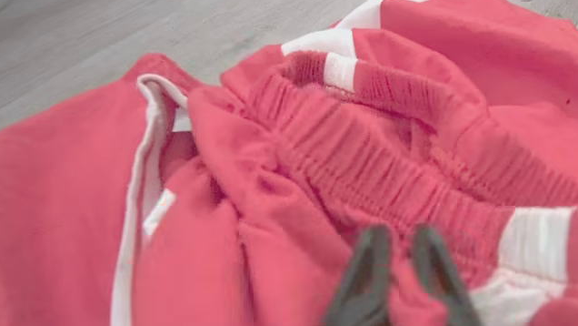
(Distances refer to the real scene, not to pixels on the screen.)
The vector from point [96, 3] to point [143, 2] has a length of 122 mm.
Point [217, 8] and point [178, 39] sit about 166 mm from each other.
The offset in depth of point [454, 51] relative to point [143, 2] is -1096 mm.
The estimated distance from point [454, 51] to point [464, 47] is 5 mm.
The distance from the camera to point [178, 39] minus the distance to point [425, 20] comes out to 909 mm.
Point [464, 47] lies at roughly 198 mm from the camera.
